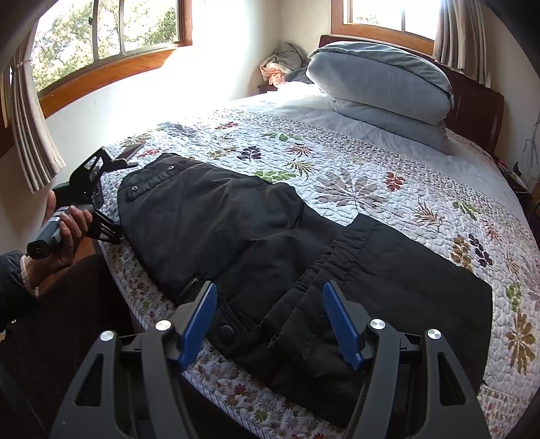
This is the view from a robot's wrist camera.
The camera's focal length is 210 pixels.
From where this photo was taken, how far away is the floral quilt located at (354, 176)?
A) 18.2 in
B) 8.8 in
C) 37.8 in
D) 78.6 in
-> A)
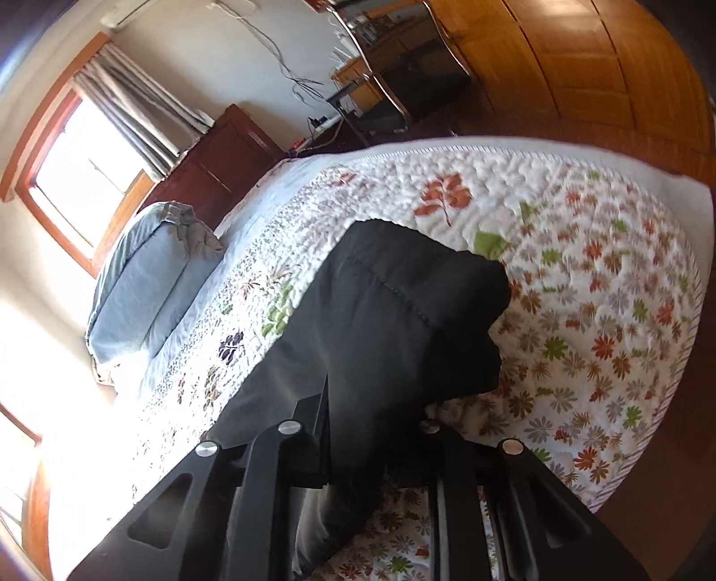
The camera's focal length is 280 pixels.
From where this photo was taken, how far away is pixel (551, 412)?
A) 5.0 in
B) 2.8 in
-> A)
